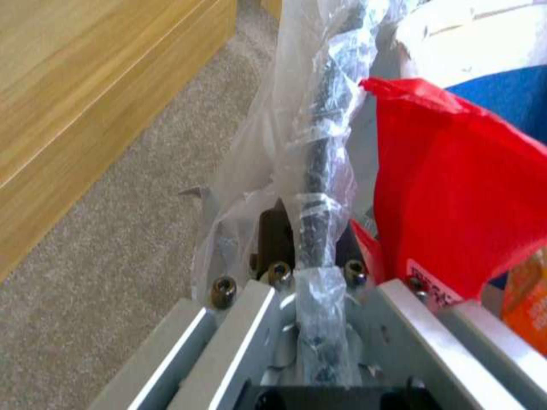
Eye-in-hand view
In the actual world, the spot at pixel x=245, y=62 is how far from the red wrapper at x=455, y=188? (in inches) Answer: 16.0 in
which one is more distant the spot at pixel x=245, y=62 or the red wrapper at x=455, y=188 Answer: The spot at pixel x=245, y=62
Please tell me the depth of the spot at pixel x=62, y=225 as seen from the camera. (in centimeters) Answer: 31.4 cm
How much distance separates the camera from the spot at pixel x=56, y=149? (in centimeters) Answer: 26.3 cm
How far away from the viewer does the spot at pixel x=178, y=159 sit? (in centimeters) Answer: 37.1 cm
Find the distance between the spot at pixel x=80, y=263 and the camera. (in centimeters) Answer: 30.7 cm
